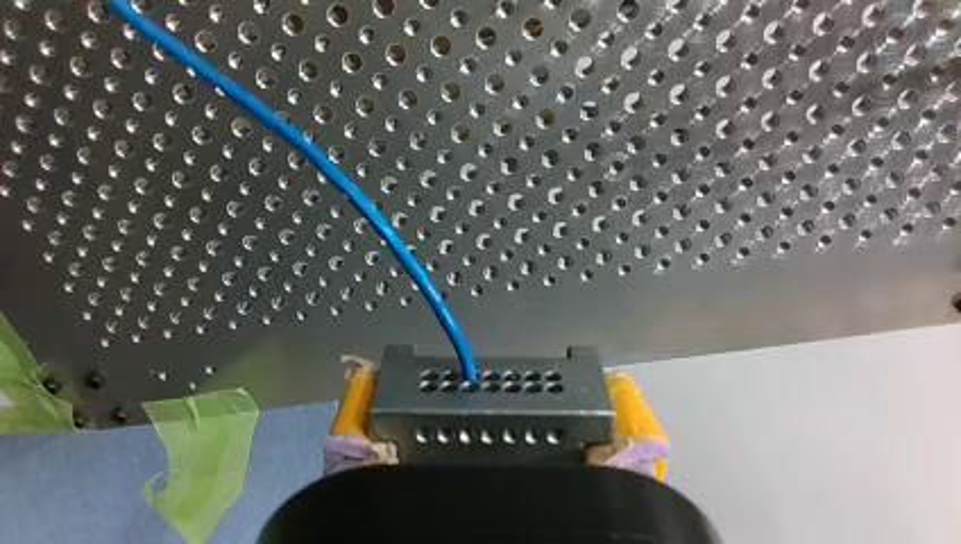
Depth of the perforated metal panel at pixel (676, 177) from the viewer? Its depth is about 0.32 m.
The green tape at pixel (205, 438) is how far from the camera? 0.42 m, roughly.
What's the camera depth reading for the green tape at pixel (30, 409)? Depth: 0.42 m.
